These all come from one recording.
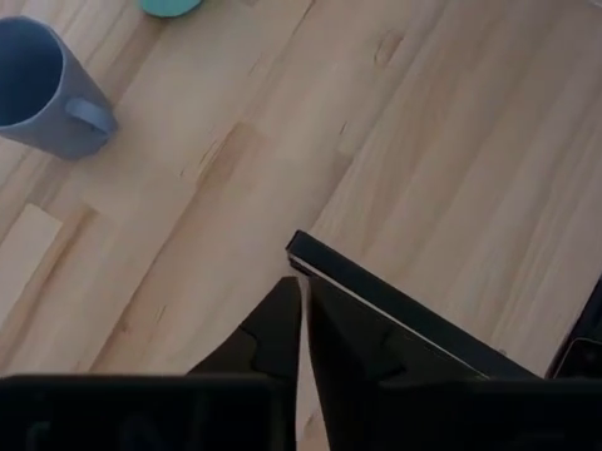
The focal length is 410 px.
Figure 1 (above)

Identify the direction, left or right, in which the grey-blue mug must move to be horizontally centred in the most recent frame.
right
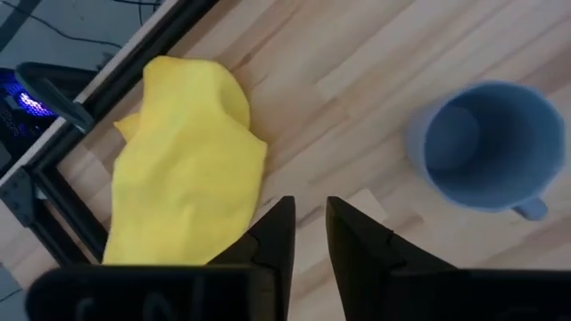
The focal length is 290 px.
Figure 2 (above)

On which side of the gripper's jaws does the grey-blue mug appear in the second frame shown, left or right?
right
